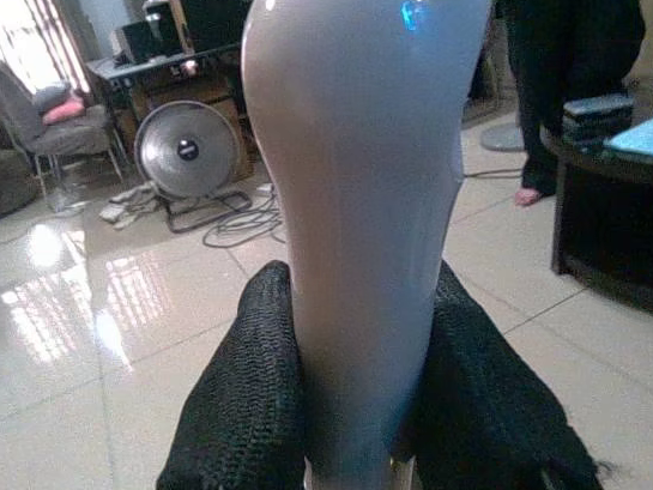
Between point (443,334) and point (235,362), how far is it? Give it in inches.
1.2 inches
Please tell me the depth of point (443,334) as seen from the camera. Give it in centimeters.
7.0 centimeters
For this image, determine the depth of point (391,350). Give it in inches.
2.5 inches
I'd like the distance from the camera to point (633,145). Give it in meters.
1.107 meters
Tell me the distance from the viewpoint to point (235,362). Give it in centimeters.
6.4 centimeters
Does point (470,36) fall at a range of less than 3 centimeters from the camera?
Nope
